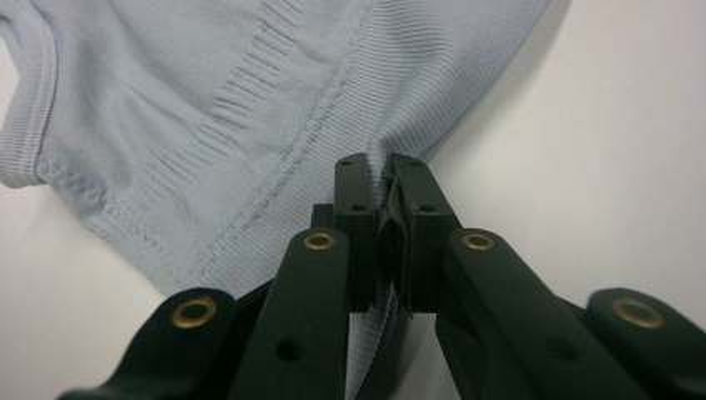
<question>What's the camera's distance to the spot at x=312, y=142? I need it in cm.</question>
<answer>It's 14.1cm away.</answer>
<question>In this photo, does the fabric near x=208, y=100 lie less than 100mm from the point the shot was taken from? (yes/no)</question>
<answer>No.</answer>
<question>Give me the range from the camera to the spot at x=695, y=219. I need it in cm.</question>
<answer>Roughly 11.6cm from the viewpoint.</answer>
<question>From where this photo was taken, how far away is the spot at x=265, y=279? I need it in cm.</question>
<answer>Approximately 13.3cm.</answer>
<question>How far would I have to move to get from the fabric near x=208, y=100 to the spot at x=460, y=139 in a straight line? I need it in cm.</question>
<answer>Straight line: 11.3cm.</answer>
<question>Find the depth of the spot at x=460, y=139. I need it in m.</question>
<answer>0.139m from the camera.</answer>
